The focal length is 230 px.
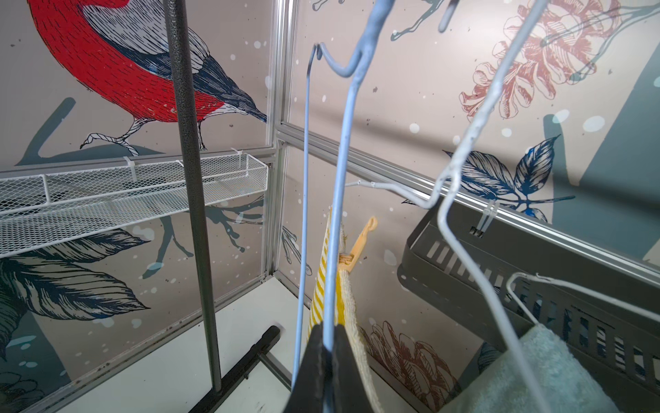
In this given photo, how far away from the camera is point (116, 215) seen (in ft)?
1.093

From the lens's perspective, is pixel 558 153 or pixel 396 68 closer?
pixel 558 153

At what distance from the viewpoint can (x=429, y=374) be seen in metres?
0.495

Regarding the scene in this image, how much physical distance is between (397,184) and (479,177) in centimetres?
12.2

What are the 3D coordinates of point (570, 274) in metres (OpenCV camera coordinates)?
(0.287, 0.078, 0.274)

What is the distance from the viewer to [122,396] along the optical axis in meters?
0.414

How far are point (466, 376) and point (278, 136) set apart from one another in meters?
0.610

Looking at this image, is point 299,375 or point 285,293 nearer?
point 299,375

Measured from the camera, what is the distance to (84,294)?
418mm

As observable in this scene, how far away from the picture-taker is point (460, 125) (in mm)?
359

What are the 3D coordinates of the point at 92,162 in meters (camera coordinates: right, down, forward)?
(-0.351, -0.057, 0.344)

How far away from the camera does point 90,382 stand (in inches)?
18.16

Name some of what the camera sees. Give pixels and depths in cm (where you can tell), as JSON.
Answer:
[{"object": "tan clothespins", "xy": [356, 246]}, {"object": "yellow striped towel", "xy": [320, 289]}, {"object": "empty blue hanger", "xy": [341, 181]}, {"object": "light-blue towel", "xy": [535, 368], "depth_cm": 19.0}]

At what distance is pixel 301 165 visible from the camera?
1.929ft

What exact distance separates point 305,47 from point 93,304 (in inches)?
24.73

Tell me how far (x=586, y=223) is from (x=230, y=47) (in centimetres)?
62.2

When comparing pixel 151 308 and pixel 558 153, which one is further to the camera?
pixel 151 308

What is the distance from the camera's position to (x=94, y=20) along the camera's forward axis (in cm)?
30.9
